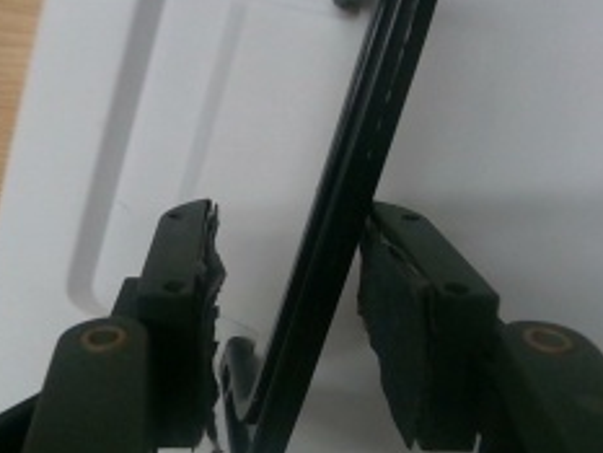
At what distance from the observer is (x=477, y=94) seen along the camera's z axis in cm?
12.8

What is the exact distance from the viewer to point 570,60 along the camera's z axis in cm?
12.2

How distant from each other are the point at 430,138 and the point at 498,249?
2.9cm

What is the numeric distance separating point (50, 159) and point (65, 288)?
0.04 meters

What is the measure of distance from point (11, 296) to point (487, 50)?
0.15m

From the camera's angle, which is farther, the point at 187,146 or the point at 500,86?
the point at 187,146

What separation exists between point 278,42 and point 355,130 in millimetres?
58

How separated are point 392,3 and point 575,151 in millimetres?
58

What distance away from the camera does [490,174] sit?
12.9cm

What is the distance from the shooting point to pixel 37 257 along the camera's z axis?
0.532ft

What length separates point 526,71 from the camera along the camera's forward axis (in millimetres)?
125

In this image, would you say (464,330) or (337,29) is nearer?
(464,330)

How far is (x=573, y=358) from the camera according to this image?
70mm

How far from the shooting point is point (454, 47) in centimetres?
12.8

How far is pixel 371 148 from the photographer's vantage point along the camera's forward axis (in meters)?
0.09

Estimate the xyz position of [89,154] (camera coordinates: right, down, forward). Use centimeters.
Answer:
(-6.0, -2.1, 15.5)

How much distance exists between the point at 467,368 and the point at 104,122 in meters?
0.12

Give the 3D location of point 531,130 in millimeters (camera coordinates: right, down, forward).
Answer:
(49, -21, 126)

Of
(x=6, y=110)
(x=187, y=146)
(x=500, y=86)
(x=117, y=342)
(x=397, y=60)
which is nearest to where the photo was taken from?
(x=117, y=342)

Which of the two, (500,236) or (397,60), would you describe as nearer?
(397,60)

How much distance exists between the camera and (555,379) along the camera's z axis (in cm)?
6.6

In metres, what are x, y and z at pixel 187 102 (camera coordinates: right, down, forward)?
(-0.031, -0.034, 0.149)

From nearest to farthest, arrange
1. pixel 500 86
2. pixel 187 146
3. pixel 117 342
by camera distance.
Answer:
pixel 117 342, pixel 500 86, pixel 187 146
